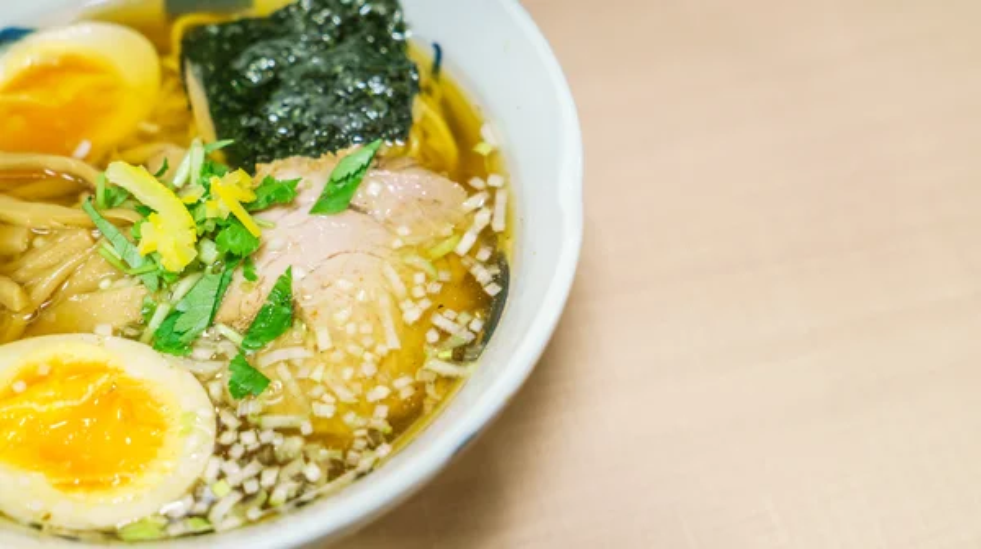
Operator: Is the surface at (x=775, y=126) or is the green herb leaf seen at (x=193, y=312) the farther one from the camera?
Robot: surface at (x=775, y=126)
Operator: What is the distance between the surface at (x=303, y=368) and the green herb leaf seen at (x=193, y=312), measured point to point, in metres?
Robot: 0.031
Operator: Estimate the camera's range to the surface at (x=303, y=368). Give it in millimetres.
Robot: 289
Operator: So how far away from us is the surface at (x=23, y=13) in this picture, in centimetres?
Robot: 34.0
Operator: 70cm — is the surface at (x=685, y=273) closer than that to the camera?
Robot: Yes.
